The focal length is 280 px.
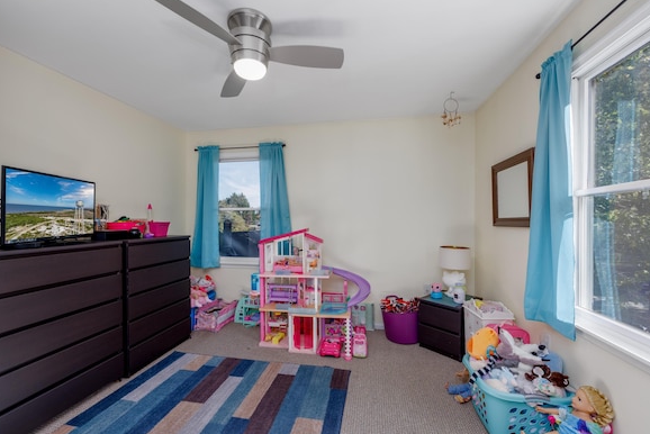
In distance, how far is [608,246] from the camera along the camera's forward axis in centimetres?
151

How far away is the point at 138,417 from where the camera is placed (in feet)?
5.62

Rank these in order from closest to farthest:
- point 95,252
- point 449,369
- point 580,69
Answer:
point 580,69, point 95,252, point 449,369

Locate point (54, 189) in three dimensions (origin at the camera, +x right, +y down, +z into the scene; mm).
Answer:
(-1908, -191, 1908)

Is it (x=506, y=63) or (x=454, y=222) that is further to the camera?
(x=454, y=222)

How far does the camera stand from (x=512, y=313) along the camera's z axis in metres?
2.27

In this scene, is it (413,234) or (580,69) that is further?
(413,234)

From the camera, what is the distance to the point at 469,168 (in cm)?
320

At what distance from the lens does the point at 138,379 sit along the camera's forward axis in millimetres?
2126

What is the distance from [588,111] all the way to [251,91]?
244cm

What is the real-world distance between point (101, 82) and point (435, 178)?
3.40m

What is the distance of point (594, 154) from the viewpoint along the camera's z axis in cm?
162

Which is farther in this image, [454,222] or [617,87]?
[454,222]

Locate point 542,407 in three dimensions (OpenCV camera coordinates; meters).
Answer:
(1.17, 1.03, 1.52)

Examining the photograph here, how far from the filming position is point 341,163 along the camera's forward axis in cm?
341

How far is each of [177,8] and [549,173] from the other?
2.17 metres

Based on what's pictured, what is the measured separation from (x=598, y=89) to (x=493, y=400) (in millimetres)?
1836

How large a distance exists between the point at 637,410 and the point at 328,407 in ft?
5.03

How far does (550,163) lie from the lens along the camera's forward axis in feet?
5.54

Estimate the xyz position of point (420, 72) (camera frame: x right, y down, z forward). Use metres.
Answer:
(0.76, -1.17, 2.32)

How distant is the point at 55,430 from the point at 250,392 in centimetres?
115

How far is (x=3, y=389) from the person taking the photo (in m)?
1.40

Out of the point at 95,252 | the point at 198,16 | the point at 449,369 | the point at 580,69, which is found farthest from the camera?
the point at 449,369
